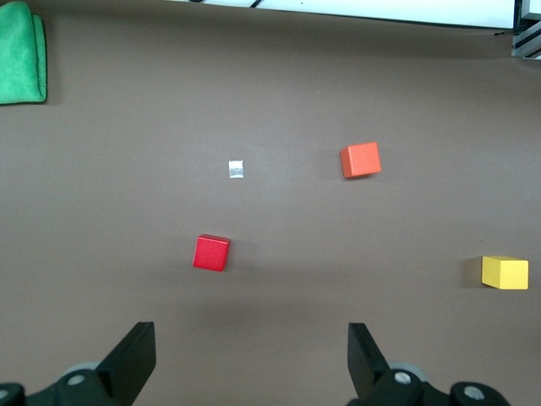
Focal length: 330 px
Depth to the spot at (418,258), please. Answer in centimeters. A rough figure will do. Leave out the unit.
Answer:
59
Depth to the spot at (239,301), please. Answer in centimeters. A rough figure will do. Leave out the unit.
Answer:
57
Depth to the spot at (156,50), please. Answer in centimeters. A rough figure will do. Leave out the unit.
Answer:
56
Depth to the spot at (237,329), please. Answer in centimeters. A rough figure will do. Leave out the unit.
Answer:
57
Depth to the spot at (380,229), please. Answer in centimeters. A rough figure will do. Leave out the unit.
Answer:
58
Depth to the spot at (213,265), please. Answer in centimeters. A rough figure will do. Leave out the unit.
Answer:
52
